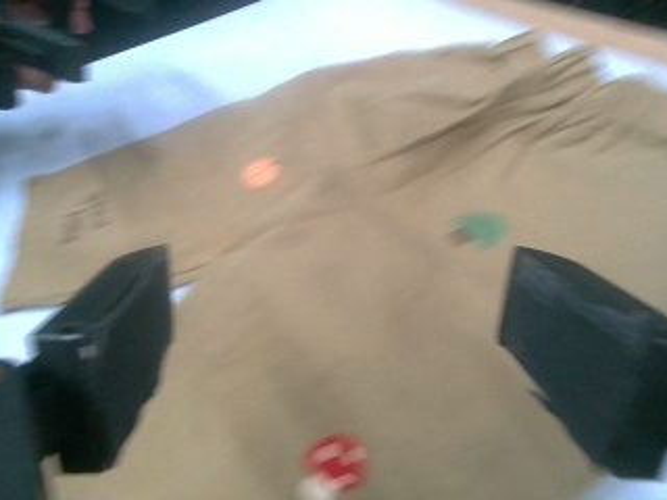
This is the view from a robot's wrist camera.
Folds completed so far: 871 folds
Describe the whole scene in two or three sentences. A wrinkled tan piece of fabric lies across a white or pale blue surface, decorated with an orange spot, a green shape with a brown part, and a red shape with white marks. Dark gripper fingers come in from the left and right sides, and another dark mechanical part is at the top left. The image is quite blurry.
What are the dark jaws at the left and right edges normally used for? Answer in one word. Gripping
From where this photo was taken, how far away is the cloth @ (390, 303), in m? approx. 0.236 metres
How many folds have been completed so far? 871 folds
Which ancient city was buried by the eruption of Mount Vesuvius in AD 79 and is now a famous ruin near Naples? Pompeii
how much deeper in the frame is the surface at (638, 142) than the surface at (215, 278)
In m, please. approx. 0.045 metres
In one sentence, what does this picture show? A blurry view past two dark gripper fingers shows a rumpled tan cloth with small colourful designs, spread on a pale surface.
